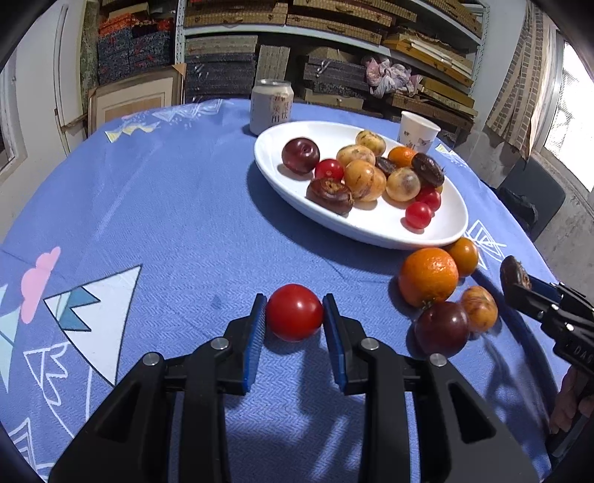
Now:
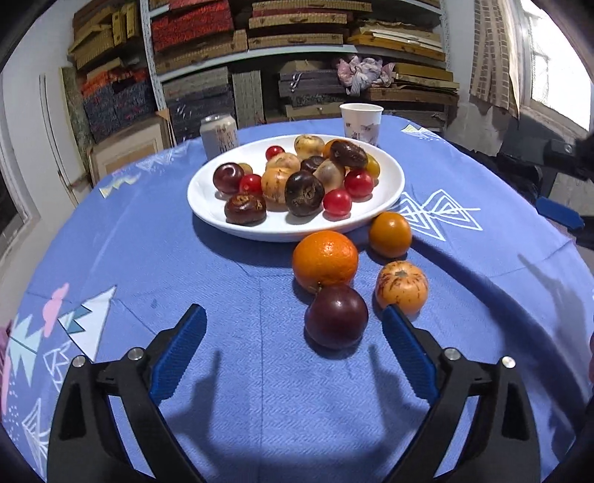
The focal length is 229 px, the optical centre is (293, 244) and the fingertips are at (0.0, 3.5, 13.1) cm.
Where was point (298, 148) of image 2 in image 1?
[363, 143]
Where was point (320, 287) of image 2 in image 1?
[430, 302]
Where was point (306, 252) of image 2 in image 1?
[421, 264]
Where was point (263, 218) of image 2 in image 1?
[347, 213]
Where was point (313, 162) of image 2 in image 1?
[384, 163]
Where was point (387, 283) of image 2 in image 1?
[481, 305]
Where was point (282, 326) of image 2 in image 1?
[389, 337]
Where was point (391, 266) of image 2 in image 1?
[476, 290]
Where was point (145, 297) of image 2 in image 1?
[198, 292]
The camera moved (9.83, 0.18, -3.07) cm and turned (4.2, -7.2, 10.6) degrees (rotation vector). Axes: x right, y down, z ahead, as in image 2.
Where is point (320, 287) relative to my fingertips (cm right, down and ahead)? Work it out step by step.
Same point in image 1: (430, 302)
Lens distortion: too large to triangulate
Depth ~ 14.6 cm
Right of the camera = (x - centre x) * depth / focal length = (320 - 293) * 14.6 / 229 = 1.7 cm
Down from the camera = (y - centre y) * depth / focal length = (287 - 244) * 14.6 / 229 = 2.7 cm
From the fingertips = (right, down, depth) - fingertips = (1.7, 2.7, 14.6) - (0.0, 3.5, 13.1) = (1.7, -0.8, 1.5) cm
Between the fingers? no
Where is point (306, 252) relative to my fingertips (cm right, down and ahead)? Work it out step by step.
Same point in image 1: (421, 264)
Lens distortion: too large to triangulate
Depth ~ 14.8 cm
Right of the camera = (x - centre x) * depth / focal length = (306 - 293) * 14.8 / 229 = 0.8 cm
Down from the camera = (y - centre y) * depth / focal length = (252 - 244) * 14.8 / 229 = 0.5 cm
From the fingertips = (right, down, depth) - fingertips = (0.8, 0.5, 14.8) - (0.0, 3.5, 13.1) = (0.8, -3.0, 1.7) cm
Between the fingers? no
